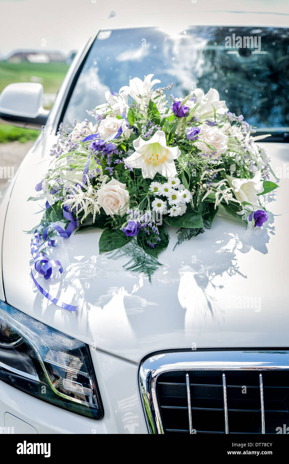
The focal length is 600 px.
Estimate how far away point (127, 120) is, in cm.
165.6
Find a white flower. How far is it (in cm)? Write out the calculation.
Location: (154, 156)
Opposite edges: (127, 158), (177, 157)
Apparent size = √((177 - 127)² + (158 - 157)²) = 50 px
Real size ≈ 13.1 cm
Distance from the camera = focal length · real size / apparent size = 600 · 13.1 / 50 = 157.2 cm
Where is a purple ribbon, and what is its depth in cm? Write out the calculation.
Location: (48, 263)
Opposite edges: (47, 298), (64, 207)
Apparent size = √((64 - 47)² + (298 - 207)²) = 93 px
Real size ≈ 23.4 cm
Distance from the camera = focal length · real size / apparent size = 600 · 23.4 / 93 = 151.0 cm
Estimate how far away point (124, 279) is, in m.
1.439
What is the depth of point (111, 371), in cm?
136.9
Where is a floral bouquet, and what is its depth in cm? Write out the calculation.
Location: (150, 174)
Opposite edges: (46, 208), (260, 137)
Apparent size = √((260 - 46)² + (208 - 137)²) = 225 px
Real size ≈ 61.5 cm
Distance from the camera = focal length · real size / apparent size = 600 · 61.5 / 225 = 164.0 cm
